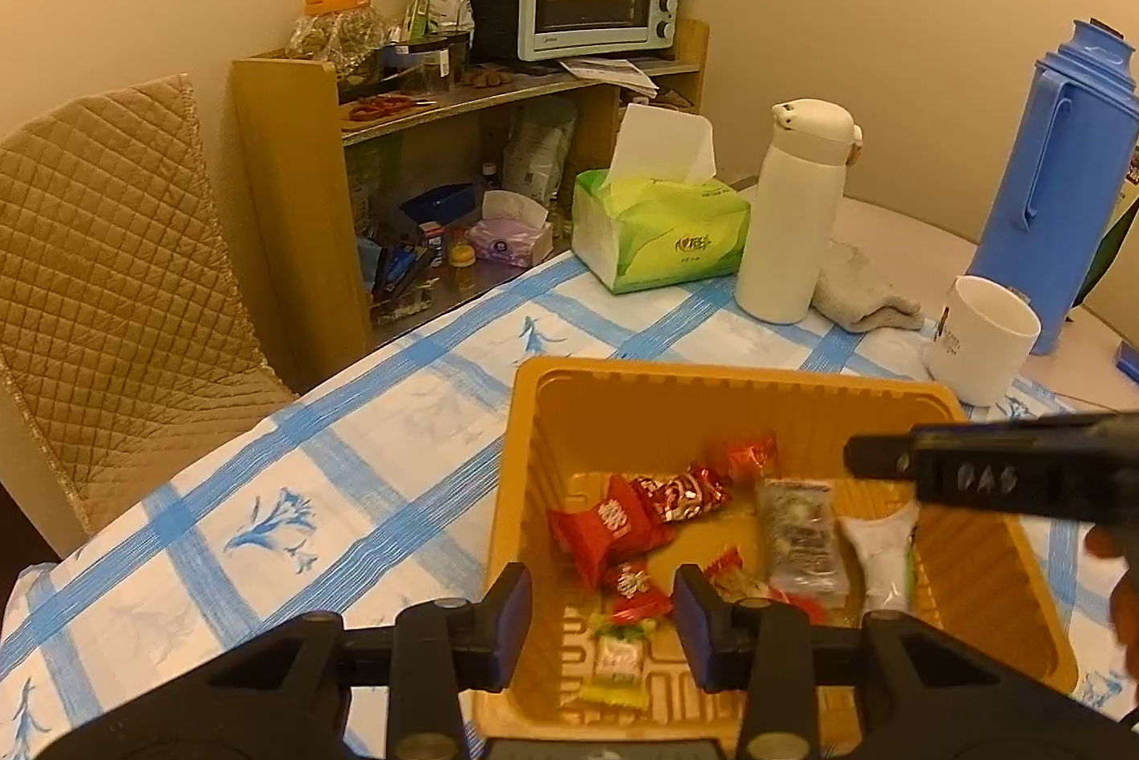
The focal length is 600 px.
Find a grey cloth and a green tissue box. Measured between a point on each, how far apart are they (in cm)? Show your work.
Grey cloth: at (853, 296), depth ≈ 49.1 cm
Green tissue box: at (642, 234), depth ≈ 47.4 cm
Gap in the image plane ≈ 19.3 cm
Depth gap = 49.1 - 47.4 = 1.7 cm
Total distance = sqrt(gap in the image plane^2 + depth gap^2) = sqrt(19.3^2 + 1.7^2) = 19.4 cm
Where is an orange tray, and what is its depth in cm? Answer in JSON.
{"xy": [584, 419], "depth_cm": 34.5}
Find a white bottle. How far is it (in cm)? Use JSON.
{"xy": [812, 150], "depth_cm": 39.4}
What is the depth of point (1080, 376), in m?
0.502
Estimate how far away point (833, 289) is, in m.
0.498
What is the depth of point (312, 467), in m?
0.347
